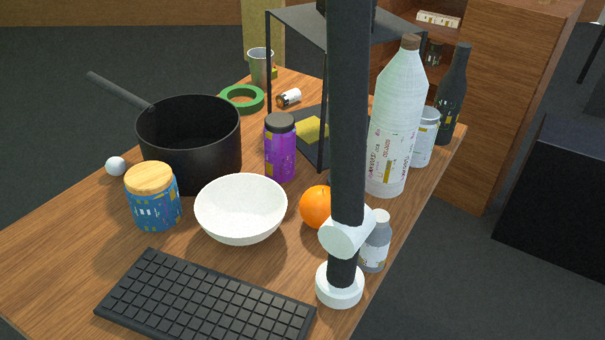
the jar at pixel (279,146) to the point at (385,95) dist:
21.7 cm.
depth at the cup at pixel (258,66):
109.7 cm.
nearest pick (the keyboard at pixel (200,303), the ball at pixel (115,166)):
The keyboard.
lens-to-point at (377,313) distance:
169.9 cm.
